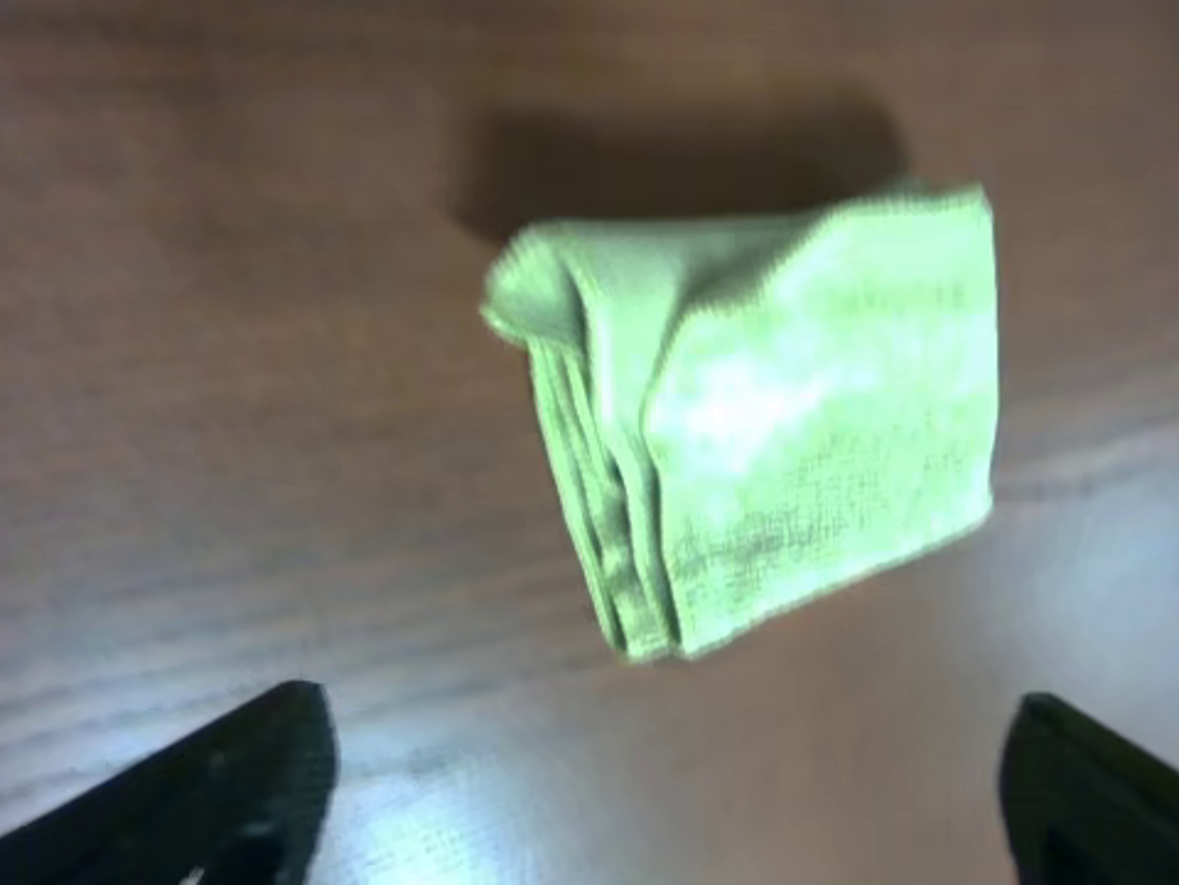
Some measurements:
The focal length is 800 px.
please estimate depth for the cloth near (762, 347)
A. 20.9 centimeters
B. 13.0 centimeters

A

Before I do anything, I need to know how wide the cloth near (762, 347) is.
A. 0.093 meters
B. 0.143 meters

B

